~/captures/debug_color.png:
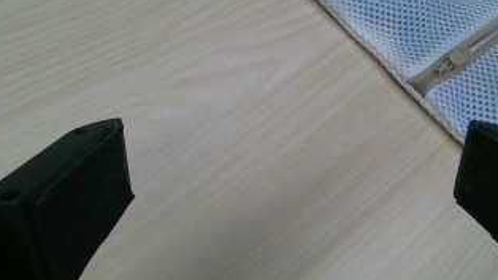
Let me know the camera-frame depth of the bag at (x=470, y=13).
around 23.3 centimetres
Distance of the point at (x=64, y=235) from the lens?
around 6.8 centimetres
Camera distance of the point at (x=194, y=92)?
around 20.7 centimetres
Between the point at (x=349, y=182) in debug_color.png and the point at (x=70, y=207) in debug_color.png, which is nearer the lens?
the point at (x=70, y=207) in debug_color.png
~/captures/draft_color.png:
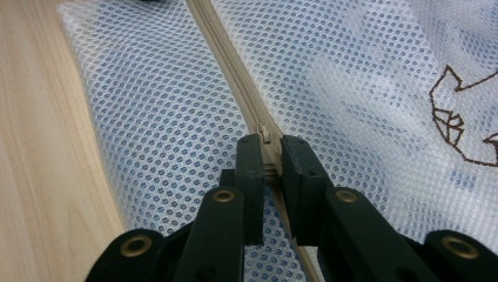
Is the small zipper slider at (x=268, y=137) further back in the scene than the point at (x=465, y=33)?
no
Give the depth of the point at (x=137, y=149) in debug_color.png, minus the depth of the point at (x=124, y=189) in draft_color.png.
9.7 centimetres
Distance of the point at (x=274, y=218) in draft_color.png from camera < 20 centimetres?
yes
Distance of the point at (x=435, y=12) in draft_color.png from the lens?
around 15.9 centimetres
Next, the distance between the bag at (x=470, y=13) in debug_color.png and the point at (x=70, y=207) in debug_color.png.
around 27.3 centimetres
